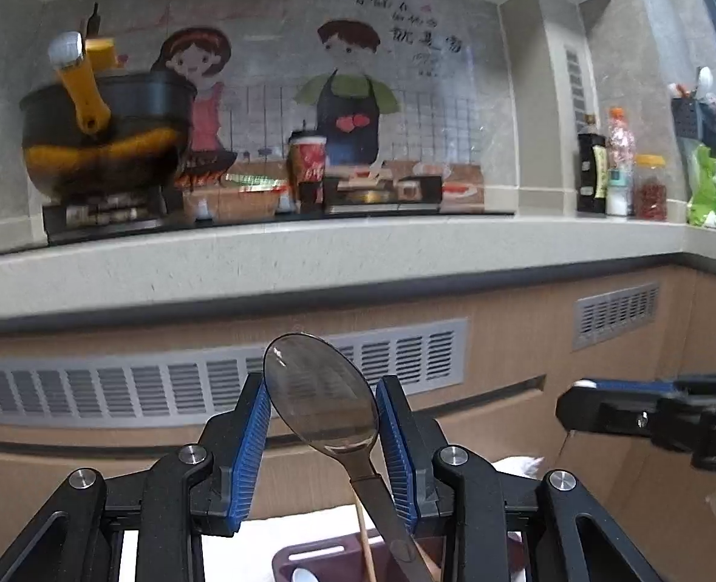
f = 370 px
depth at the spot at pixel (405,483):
76 millimetres.
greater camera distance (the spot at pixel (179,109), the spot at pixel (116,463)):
The spot at pixel (179,109).
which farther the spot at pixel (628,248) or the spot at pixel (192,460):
The spot at pixel (628,248).
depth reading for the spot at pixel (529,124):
936 millimetres.
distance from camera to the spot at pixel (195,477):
68 millimetres.
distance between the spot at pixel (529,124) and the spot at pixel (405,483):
1123 millimetres.
